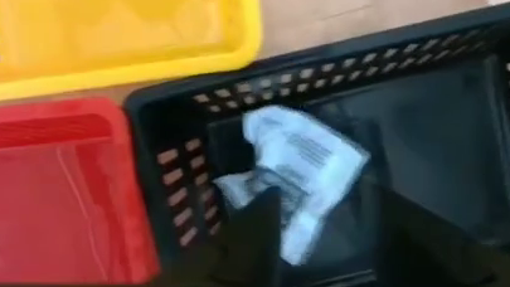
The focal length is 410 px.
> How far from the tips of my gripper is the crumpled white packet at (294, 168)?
2.1 inches
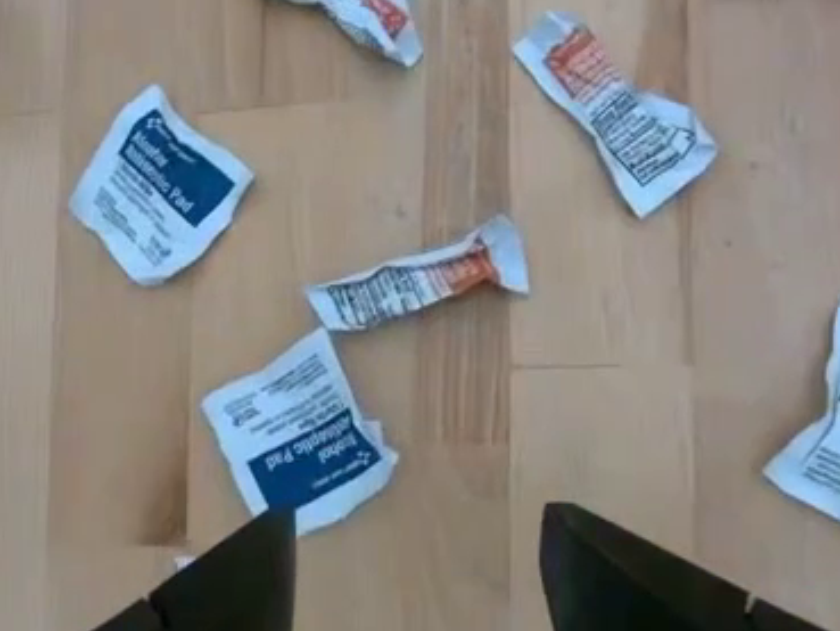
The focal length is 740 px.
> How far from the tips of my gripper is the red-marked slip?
4.3 inches
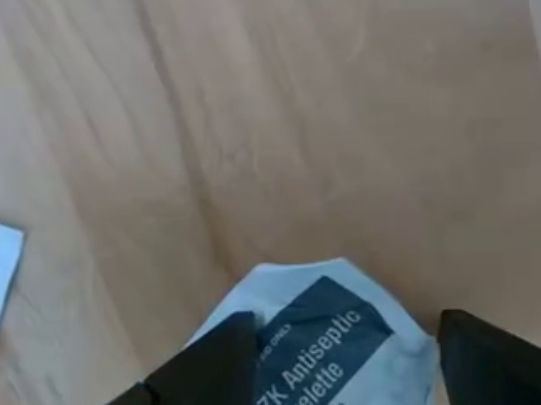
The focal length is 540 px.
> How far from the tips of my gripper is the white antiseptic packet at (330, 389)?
0.5 inches
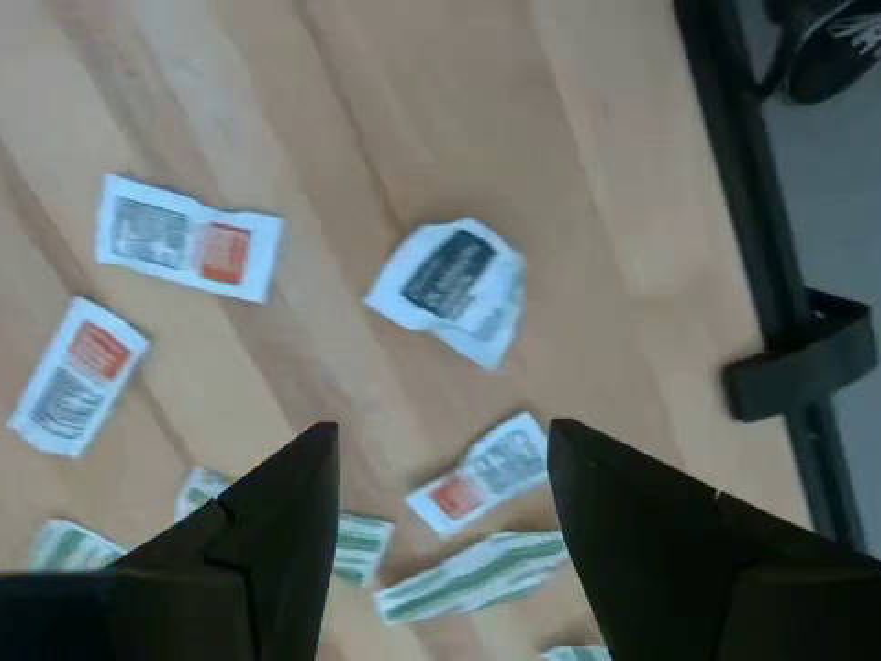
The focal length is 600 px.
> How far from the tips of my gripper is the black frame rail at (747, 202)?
6.8 inches
